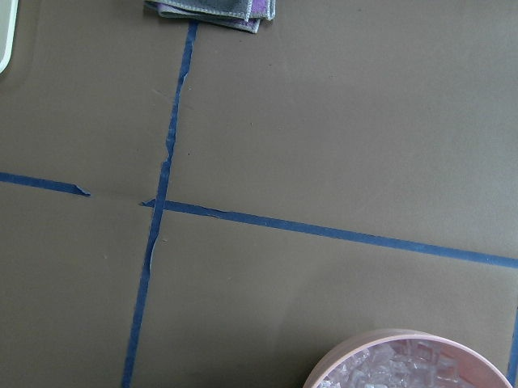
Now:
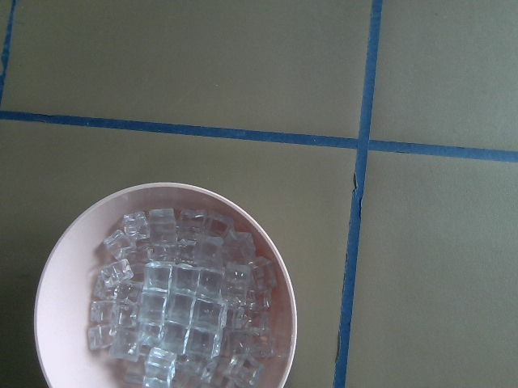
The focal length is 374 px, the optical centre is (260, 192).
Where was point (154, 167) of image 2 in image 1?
[333, 273]
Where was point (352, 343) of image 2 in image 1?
out of view
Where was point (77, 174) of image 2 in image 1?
[253, 274]
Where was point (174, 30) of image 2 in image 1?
[357, 137]
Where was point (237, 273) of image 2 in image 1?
out of view
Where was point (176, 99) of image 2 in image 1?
[357, 208]
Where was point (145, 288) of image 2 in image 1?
out of view
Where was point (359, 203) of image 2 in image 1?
out of view
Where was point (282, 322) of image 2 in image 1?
out of view
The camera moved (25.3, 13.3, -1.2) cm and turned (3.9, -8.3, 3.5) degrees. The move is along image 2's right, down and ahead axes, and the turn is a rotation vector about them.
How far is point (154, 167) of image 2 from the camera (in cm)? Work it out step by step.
In image 1: (333, 273)
Lens distortion: small
With the camera's turn undone = (333, 273) rotated by (-3.9, 8.3, -3.5) degrees = (399, 297)
Shift in x = 399 − 154 = 245 px
Pixels from centre = 399 − 260 = 139 px
Depth = (focal length × move right − pixels from centre × move ahead) ÷ shift = (374 × 25.3 − 139 × (-1.2)) ÷ 245 = (9462.2 − (-166.8)) ÷ 245 = 9629 ÷ 245 = 39.3 cm
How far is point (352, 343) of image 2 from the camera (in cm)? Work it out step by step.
In image 1: out of view, so can't triangulate
Estimated depth ≈ 35.0 cm
